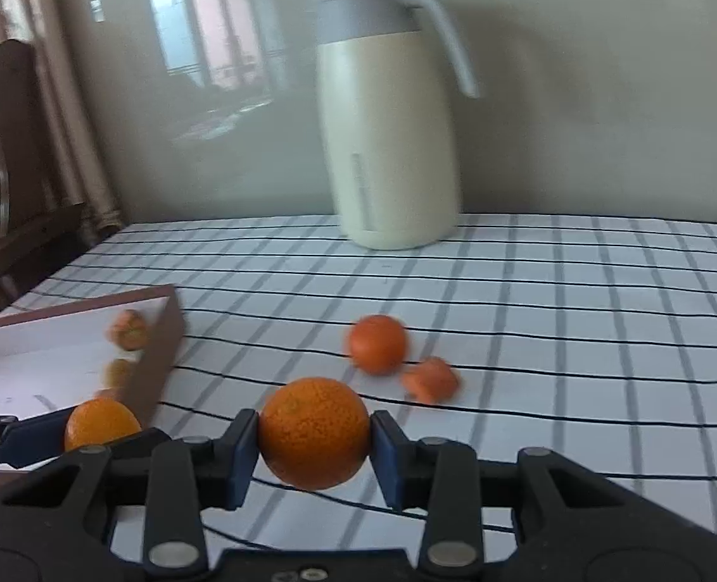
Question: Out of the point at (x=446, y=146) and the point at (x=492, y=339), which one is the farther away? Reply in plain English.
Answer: The point at (x=446, y=146) is further away.

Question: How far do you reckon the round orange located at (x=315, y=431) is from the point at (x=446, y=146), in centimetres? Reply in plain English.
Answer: About 38.7cm, straight-line.

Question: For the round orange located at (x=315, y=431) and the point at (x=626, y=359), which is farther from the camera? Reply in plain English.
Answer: The point at (x=626, y=359), it's more distant.

